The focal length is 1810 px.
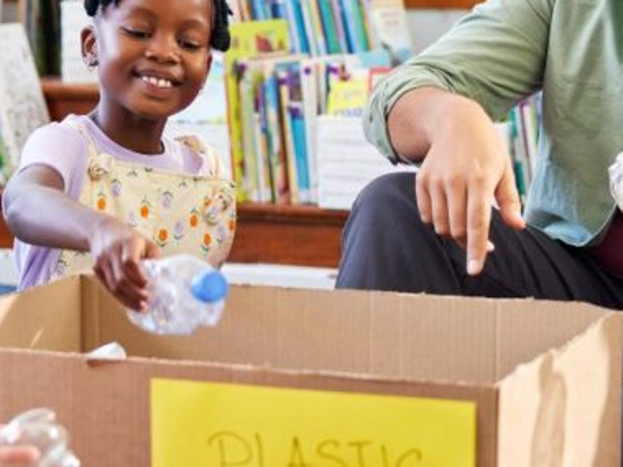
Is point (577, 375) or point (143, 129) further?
point (143, 129)

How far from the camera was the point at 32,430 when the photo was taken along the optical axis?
1.37 m

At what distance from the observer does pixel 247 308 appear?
1787 millimetres

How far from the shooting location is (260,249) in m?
4.19

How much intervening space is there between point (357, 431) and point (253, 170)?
2792mm

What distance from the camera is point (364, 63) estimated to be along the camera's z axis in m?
4.08

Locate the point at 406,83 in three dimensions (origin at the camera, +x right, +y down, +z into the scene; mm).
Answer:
(114, -180, 2162)

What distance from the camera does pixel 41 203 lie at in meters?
2.04

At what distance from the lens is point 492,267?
7.04 feet

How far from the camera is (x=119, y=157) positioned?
231 centimetres

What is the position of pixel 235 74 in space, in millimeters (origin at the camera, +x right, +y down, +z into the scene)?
(-171, -358, 4086)

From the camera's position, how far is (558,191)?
2265 millimetres

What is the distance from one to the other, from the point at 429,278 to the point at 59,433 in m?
0.76

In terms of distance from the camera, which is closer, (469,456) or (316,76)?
(469,456)

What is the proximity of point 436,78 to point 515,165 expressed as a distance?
174 cm

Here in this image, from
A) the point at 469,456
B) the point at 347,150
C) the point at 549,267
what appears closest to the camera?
the point at 469,456

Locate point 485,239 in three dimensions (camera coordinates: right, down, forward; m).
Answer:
(0.17, 0.01, 1.76)

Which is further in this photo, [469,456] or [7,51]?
[7,51]

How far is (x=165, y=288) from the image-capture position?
1677mm

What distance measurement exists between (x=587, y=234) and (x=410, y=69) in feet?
0.97

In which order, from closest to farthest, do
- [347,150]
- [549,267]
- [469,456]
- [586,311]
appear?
[469,456], [586,311], [549,267], [347,150]

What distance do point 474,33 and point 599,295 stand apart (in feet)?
1.25

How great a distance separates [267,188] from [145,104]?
6.24ft
